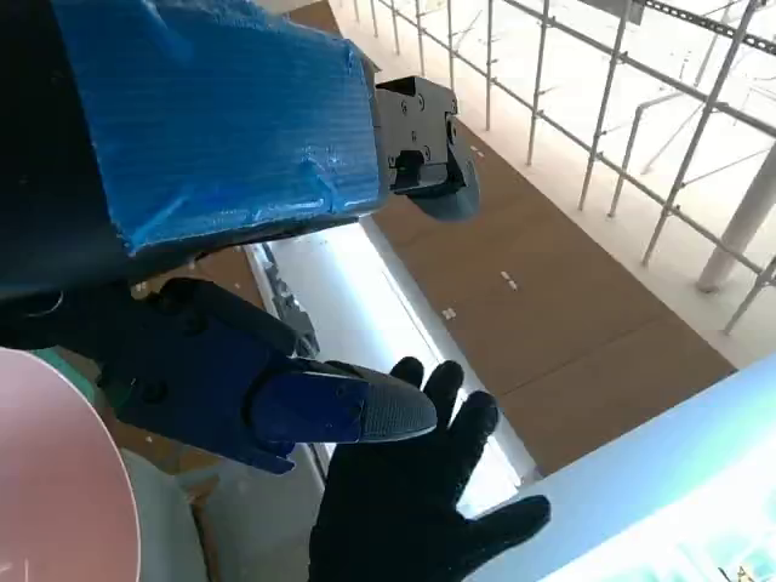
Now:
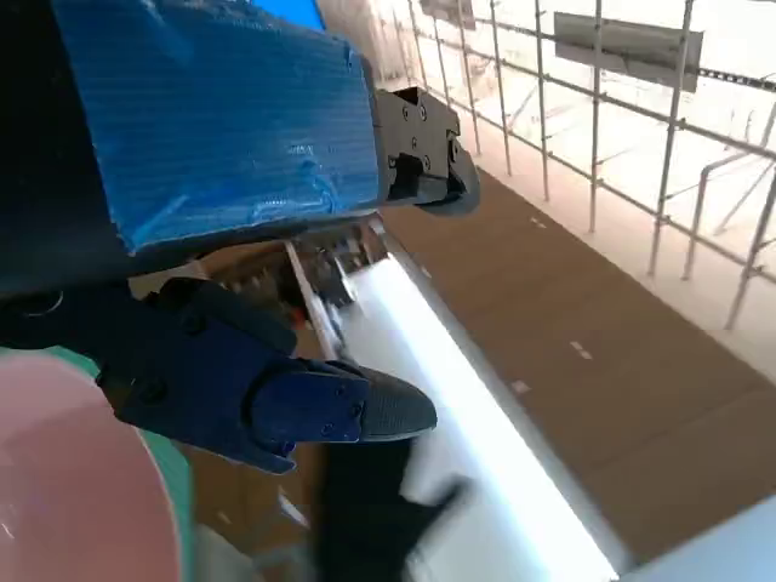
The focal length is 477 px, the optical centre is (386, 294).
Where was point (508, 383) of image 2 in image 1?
[439, 312]
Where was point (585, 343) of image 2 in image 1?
[512, 273]
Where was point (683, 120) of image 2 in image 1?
[625, 53]
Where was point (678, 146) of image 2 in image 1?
[617, 80]
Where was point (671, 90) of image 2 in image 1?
[617, 20]
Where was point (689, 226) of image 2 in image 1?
[619, 163]
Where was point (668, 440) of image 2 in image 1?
[580, 365]
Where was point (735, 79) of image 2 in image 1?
[678, 13]
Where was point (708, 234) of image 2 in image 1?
[636, 172]
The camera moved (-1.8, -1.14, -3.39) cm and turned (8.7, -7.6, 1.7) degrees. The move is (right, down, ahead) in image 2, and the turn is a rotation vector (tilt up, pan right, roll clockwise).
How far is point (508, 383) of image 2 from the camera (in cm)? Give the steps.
Same point in image 1: (439, 312)
Lens distortion: small
With the camera's turn undone = (439, 312) rotated by (-8.7, 7.6, -1.7) degrees = (508, 384)
Shift in y = 384 - 383 = 1 px, too small to triangulate
Depth by eye ≈ 239.1 cm
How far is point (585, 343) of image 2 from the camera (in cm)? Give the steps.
Same point in image 1: (512, 273)
Lens distortion: small
With the camera's turn undone = (512, 273) rotated by (-8.7, 7.6, -1.7) degrees = (584, 342)
Shift in x = 584 - 585 = -1 px, too small to triangulate
Depth by eye ≈ 240.8 cm
